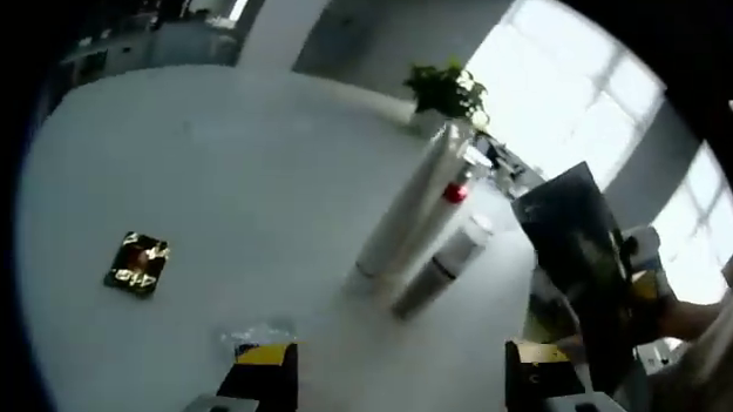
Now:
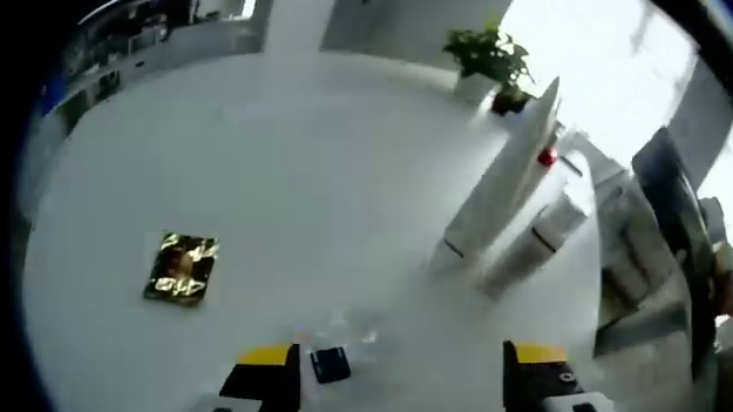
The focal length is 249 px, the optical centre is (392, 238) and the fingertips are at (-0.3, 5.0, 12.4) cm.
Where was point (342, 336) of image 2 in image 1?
[263, 339]
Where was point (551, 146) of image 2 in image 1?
[461, 184]
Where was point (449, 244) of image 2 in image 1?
[359, 267]
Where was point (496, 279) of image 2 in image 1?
[404, 302]
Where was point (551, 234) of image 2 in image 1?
[450, 263]
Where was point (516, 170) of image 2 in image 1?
[414, 205]
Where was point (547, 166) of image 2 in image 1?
[454, 202]
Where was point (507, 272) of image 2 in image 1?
[414, 296]
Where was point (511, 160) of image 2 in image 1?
[413, 194]
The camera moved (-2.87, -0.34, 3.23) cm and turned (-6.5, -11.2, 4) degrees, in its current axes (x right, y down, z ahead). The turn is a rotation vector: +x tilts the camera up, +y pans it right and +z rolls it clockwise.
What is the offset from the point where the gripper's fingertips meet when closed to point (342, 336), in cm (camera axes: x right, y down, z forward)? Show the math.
In image 1: (263, 339)
Lens distortion: too large to triangulate
Depth ≈ 15.5 cm
Right of the camera ≈ -3.4 cm
Down from the camera ≈ 6.6 cm
From the fingertips = (right, down, depth) - fingertips = (-3.4, 6.6, 15.5) - (-0.3, 5.0, 12.4) = (-3.1, 1.6, 3.1) cm
If I closed now, would that point be between the fingertips? no
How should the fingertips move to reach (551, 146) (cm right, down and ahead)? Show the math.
In image 1: (461, 184)
Lens distortion: too large to triangulate
Depth ≈ 16.3 cm
Right of the camera ≈ 13.0 cm
Down from the camera ≈ -7.5 cm
From the fingertips = (right, down, depth) - fingertips = (13.0, -7.5, 16.3) - (-0.3, 5.0, 12.4) = (13.3, -12.5, 3.9) cm
If I closed now, would that point be between the fingertips? no
